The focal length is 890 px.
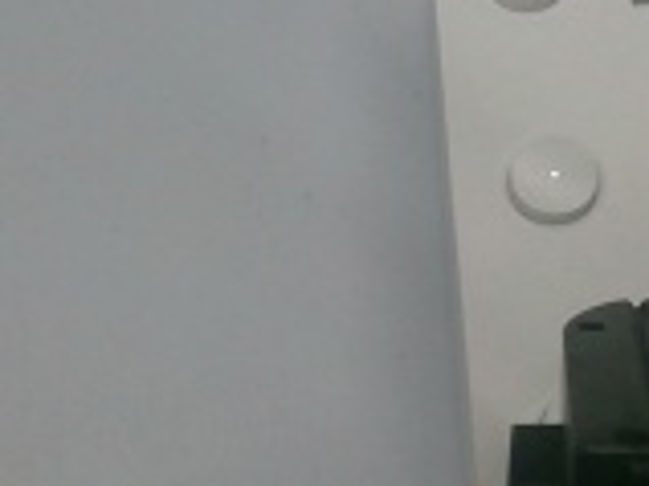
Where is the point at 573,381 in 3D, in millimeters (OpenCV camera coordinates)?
(24, 14, 85)

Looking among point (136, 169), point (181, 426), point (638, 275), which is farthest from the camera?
point (136, 169)

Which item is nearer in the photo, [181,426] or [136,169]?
[181,426]

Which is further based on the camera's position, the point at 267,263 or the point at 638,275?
the point at 267,263

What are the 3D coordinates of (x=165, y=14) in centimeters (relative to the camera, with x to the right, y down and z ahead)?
(-3.2, -4.8, 20.5)

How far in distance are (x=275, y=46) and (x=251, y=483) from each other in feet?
0.30

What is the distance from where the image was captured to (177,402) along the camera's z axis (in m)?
0.17

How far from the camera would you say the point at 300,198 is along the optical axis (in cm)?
18.1

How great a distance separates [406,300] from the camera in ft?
0.55

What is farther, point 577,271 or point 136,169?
point 136,169

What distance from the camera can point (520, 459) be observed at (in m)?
0.08

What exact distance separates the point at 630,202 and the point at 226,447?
0.268 ft

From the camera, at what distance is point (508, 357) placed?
128mm

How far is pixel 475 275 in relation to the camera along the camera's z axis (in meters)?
0.14

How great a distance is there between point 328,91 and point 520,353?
3.29 inches

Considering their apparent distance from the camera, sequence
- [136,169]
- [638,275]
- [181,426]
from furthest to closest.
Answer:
1. [136,169]
2. [181,426]
3. [638,275]

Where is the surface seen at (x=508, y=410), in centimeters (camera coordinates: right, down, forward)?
(2.6, 2.4, 12.3)

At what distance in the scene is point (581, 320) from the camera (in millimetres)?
107

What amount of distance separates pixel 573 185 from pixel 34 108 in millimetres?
114

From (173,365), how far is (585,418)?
0.10 metres

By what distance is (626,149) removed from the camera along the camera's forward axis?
0.14 meters

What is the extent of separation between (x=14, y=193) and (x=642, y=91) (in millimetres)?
121

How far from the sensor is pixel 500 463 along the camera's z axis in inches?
4.56
